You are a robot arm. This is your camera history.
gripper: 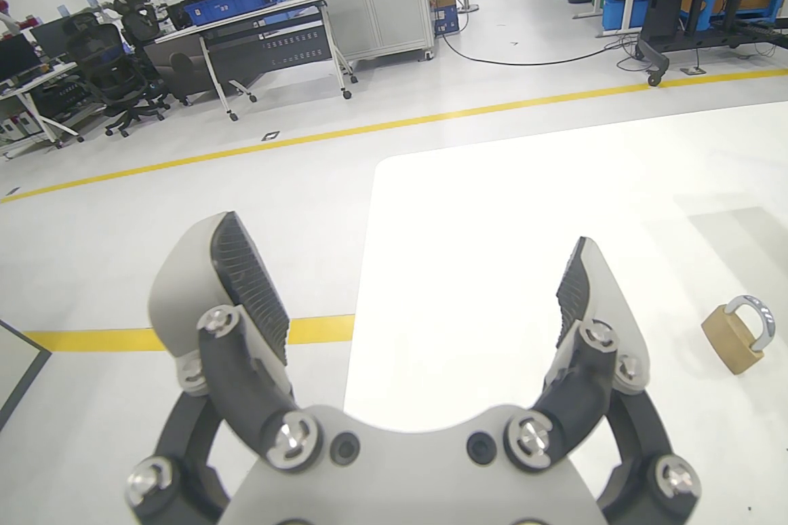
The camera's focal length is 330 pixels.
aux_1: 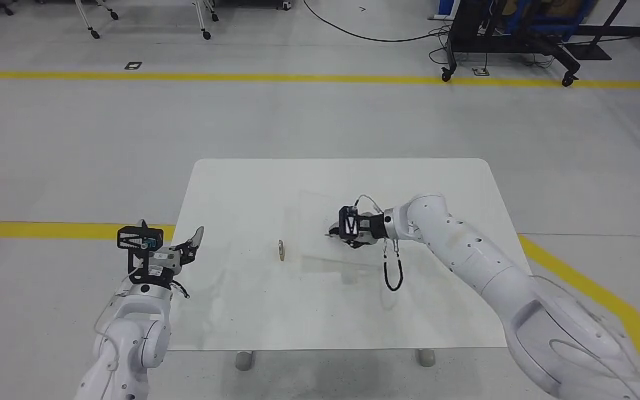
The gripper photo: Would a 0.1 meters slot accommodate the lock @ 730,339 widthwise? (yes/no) yes
